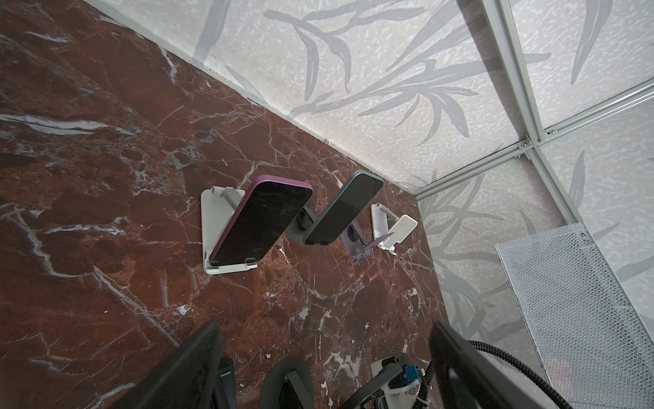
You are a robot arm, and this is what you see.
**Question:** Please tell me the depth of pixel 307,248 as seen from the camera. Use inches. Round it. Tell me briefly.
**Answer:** Seen from the camera, pixel 307,248 lies at a depth of 16 in.

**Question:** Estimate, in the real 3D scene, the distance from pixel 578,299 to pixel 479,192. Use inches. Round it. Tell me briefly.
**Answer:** Measured in 3D, the distance from pixel 578,299 to pixel 479,192 is 14 in.

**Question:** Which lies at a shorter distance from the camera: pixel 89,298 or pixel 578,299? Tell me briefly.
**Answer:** Between pixel 578,299 and pixel 89,298, the nearer to the camera turns out to be pixel 89,298.

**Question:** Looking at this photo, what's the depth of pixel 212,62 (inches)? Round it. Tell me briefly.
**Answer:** The camera sees pixel 212,62 at a depth of 17 in.

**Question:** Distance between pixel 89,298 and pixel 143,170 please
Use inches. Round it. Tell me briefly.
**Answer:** Pixel 89,298 and pixel 143,170 are 5 in apart.

